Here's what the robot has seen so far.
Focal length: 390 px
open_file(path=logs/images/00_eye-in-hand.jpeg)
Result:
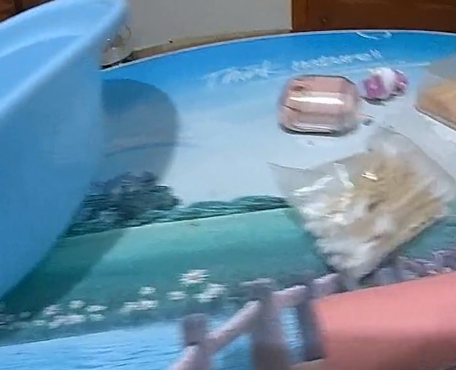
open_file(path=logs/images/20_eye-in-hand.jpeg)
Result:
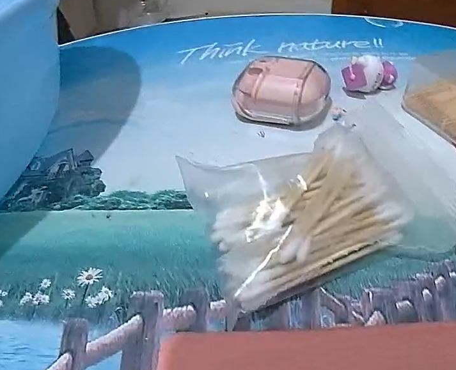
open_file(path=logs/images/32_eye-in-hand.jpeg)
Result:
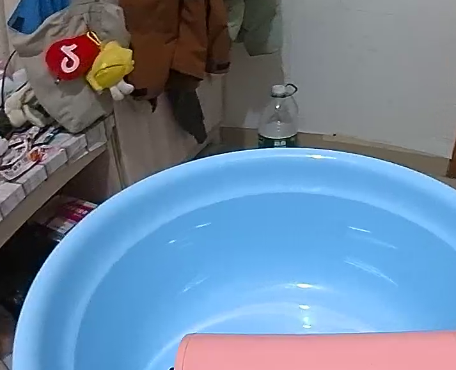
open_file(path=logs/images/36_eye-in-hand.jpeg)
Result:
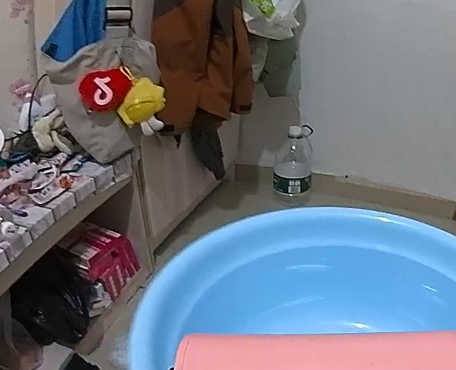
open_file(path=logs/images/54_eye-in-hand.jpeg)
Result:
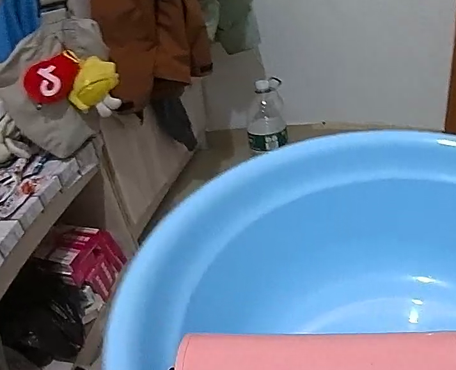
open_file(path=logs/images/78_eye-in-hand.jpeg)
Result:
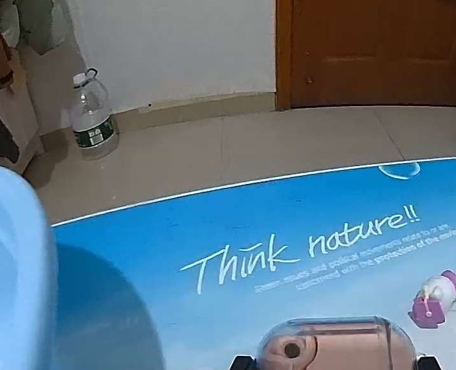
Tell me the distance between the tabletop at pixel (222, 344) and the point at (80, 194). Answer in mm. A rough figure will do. 1241 mm.
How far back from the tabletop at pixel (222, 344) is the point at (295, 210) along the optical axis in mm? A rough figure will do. 76 mm.
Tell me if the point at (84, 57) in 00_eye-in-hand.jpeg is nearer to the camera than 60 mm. No.
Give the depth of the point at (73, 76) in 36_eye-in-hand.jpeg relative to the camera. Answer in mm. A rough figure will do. 899 mm.
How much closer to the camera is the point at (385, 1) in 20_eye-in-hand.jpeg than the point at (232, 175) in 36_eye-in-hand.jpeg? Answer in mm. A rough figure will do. 487 mm.
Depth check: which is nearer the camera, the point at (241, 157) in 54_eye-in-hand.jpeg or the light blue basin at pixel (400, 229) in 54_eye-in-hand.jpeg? The light blue basin at pixel (400, 229) in 54_eye-in-hand.jpeg.
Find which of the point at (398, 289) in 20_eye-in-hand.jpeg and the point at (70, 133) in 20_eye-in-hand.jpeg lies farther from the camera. The point at (70, 133) in 20_eye-in-hand.jpeg.
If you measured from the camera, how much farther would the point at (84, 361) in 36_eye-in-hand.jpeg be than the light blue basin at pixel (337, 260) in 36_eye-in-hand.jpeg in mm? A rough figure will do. 608 mm.
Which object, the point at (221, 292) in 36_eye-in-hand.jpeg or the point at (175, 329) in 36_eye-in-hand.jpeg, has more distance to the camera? The point at (221, 292) in 36_eye-in-hand.jpeg.
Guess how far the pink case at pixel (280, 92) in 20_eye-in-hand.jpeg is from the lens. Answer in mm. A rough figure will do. 190 mm.
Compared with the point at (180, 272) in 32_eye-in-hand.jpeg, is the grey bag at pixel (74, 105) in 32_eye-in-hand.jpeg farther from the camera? Yes.
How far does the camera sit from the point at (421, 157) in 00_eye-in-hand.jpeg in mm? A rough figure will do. 181 mm.
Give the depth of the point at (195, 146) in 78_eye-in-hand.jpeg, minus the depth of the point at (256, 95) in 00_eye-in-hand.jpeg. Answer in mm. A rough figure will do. 1145 mm.
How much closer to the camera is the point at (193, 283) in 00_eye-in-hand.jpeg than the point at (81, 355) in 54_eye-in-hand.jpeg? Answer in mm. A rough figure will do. 708 mm.
